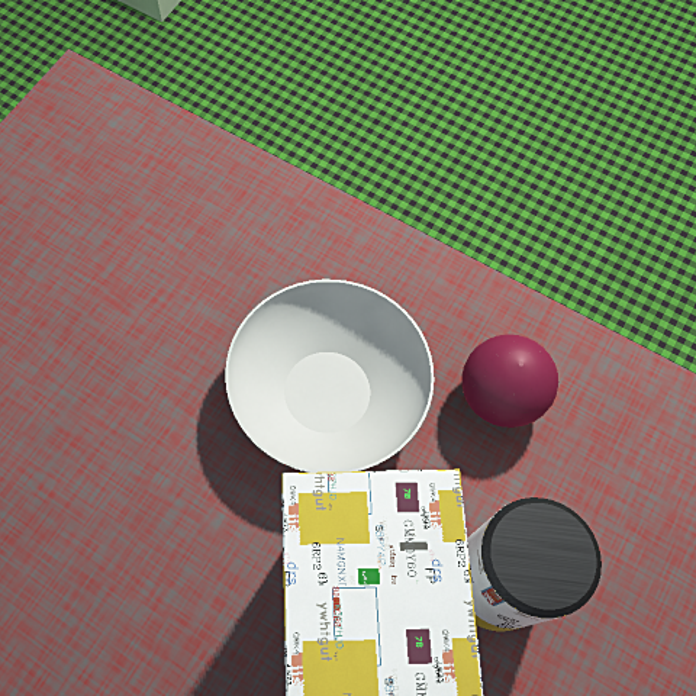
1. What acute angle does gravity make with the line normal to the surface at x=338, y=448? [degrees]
36
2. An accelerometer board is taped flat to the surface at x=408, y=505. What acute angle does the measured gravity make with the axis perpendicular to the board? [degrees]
0
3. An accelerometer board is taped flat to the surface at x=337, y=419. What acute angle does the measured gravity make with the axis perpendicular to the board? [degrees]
0
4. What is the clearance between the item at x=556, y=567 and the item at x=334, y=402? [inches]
2.8
